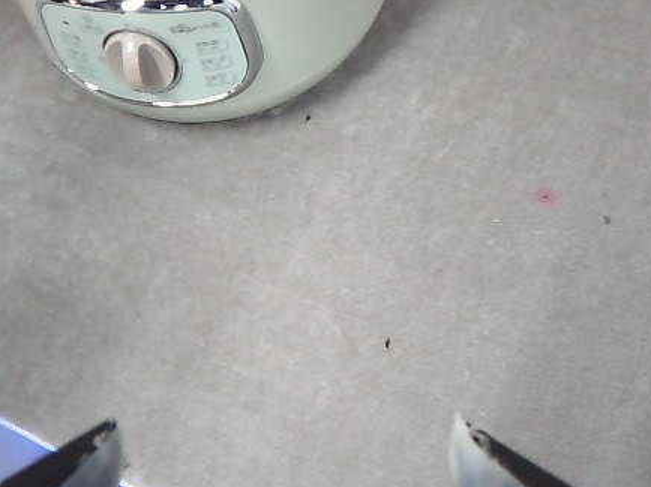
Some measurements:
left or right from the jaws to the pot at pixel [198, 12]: Left.
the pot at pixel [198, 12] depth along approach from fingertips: 0.256 metres.
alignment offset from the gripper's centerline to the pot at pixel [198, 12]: Left: 0.049 metres, then up: 0.088 metres.
